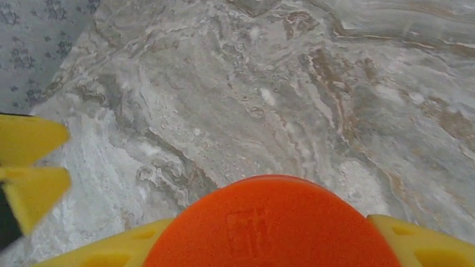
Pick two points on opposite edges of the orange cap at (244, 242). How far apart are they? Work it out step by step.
Real size: about 4.5 cm
Opposite edges: (156, 242), (386, 242)
Size in pixels = 386 - 156 = 230 px
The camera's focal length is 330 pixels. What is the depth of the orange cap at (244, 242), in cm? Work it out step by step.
Distance from the camera = focal length * real size / size in pixels = 330 * 4.5 / 230 = 6.5 cm
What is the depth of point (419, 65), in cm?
39.5
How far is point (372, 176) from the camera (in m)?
0.37
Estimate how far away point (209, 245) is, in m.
0.06
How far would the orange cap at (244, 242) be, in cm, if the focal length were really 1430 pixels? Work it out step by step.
Distance from the camera = focal length * real size / size in pixels = 1430 * 4.5 / 230 = 28.0 cm
